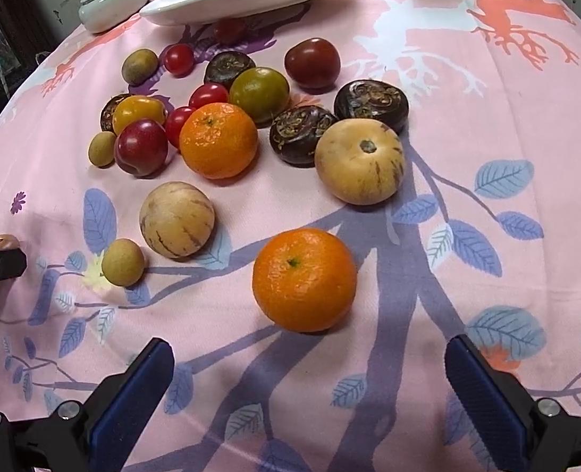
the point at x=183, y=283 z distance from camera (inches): 7
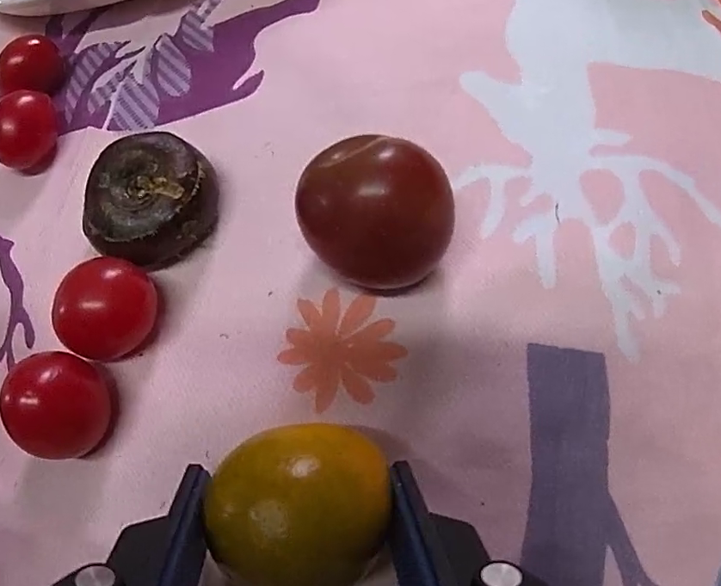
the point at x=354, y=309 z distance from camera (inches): 6
